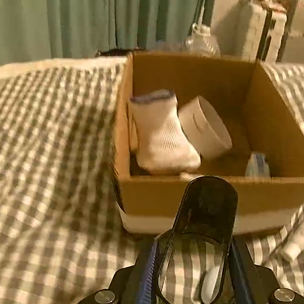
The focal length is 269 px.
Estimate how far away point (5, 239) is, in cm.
20.6
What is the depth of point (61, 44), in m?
1.284
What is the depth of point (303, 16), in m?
1.571
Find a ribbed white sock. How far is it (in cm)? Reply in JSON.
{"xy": [159, 137], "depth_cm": 30.4}
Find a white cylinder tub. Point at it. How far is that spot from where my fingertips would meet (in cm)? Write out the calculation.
Where the fingertips would meet: at (192, 248), depth: about 13.1 cm
White cylinder tub: at (205, 129), depth: about 30.6 cm
Forward = object depth - fingertip depth = 30.6 - 13.1 = 17.5 cm
Right of the fingertips: about 1.5 cm
Down from the fingertips: about -9.2 cm
Total distance = sqrt(forward^2 + right^2 + down^2) = sqrt(17.5^2 + 1.5^2 + (-9.2)^2) = 19.8 cm
